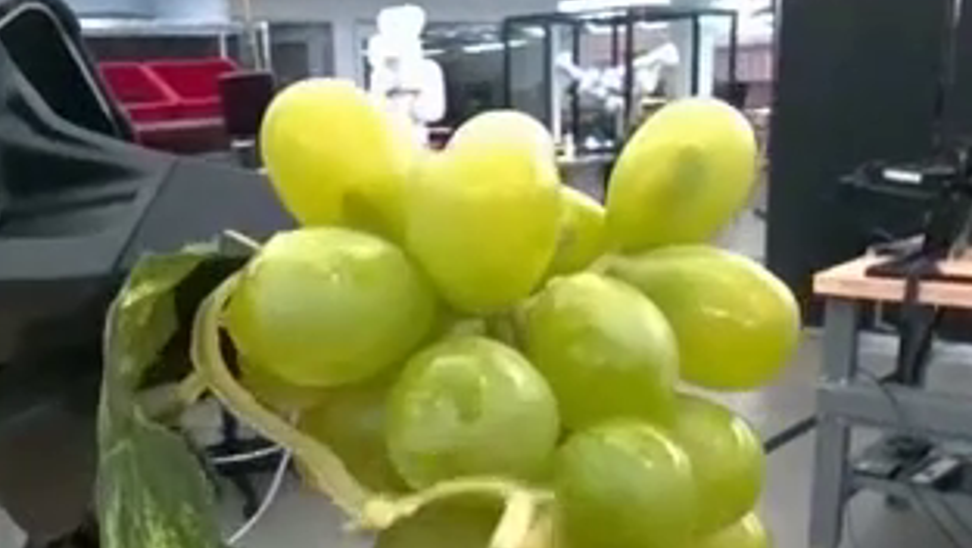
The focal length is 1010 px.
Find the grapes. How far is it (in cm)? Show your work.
Position in the image: (496, 390)
Edge pixels: (386, 414), (557, 404)
Apparent span = sqrt((557 - 386)^2 + (414 - 404)^2) = 171 px
True span: about 1.7 cm
Distance from the camera = focal length * true span / apparent span = 1010 * 1.7 / 171 = 10.0 cm
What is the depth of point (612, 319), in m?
0.11
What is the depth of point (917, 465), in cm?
266.3
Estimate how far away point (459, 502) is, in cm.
10.2
